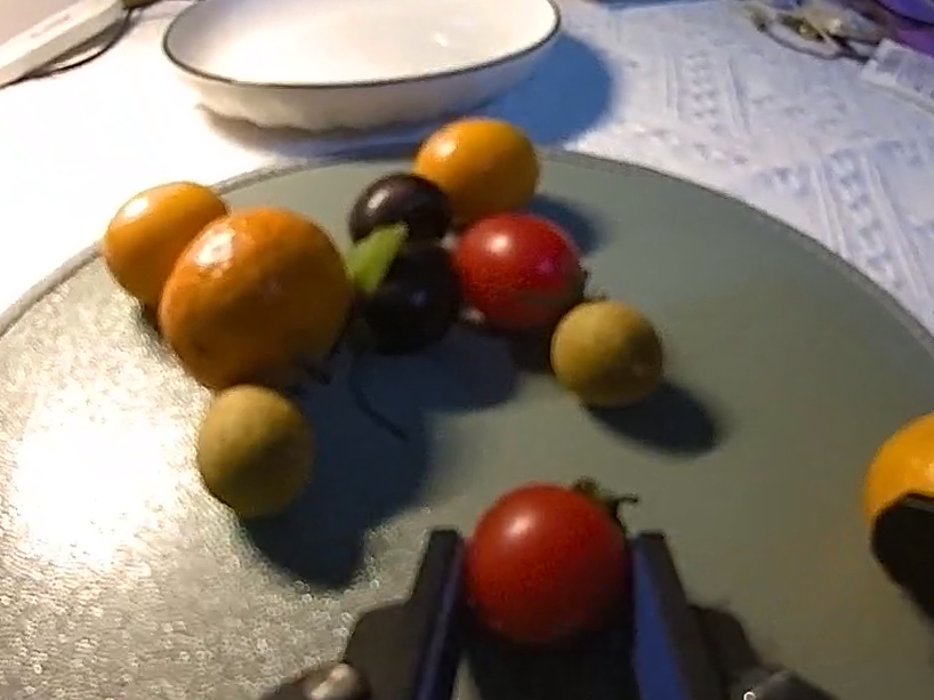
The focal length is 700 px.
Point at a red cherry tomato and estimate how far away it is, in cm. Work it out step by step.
Pixel: (545, 558)
Endpoints: (465, 564), (627, 564)
Size in pixels = 627 - 465 = 162 px
True size ~ 2.7 cm
Distance = focal length * true size / size in pixels = 700 * 2.7 / 162 = 11.7 cm
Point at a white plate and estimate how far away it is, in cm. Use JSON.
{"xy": [322, 42], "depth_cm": 29.8}
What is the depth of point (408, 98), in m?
0.229
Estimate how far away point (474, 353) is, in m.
0.175
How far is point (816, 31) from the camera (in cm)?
39.3
